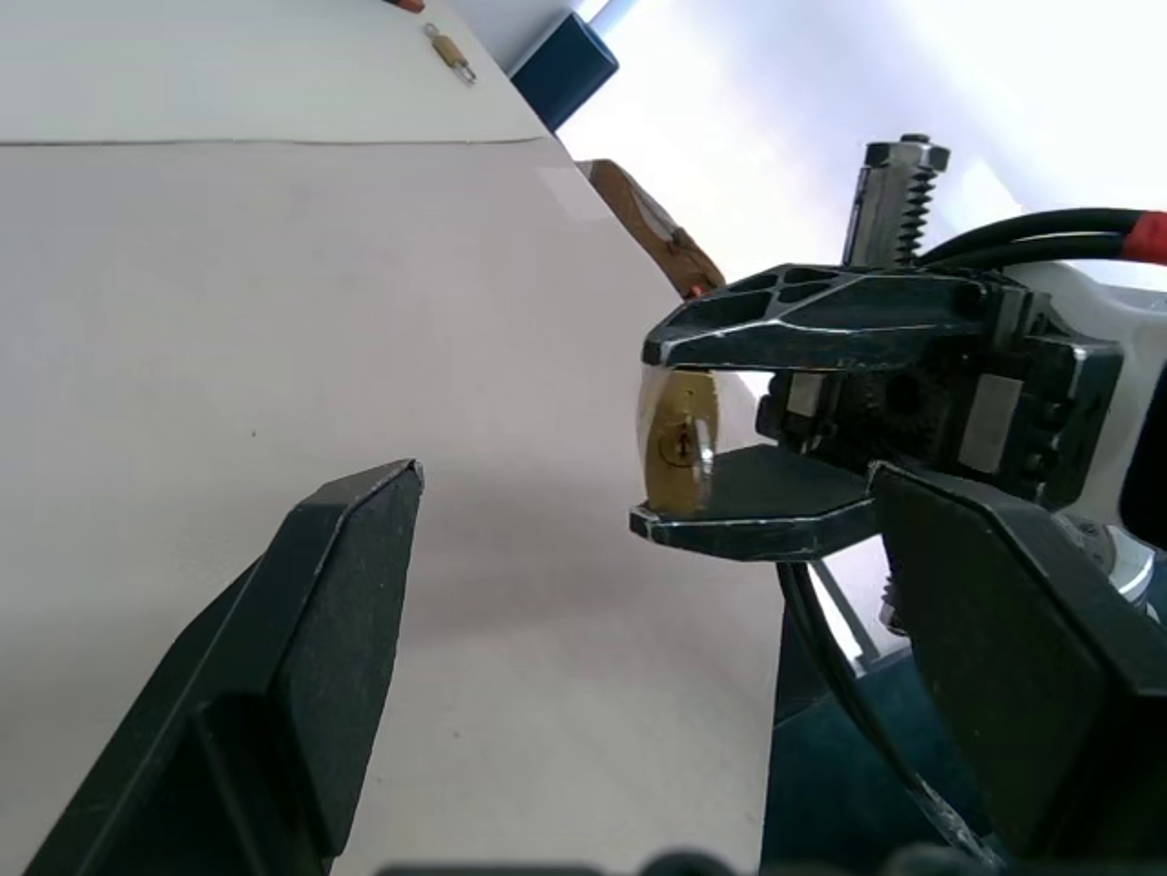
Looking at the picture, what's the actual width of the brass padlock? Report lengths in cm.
1.2 centimeters
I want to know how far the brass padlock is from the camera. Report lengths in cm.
11.3 centimeters
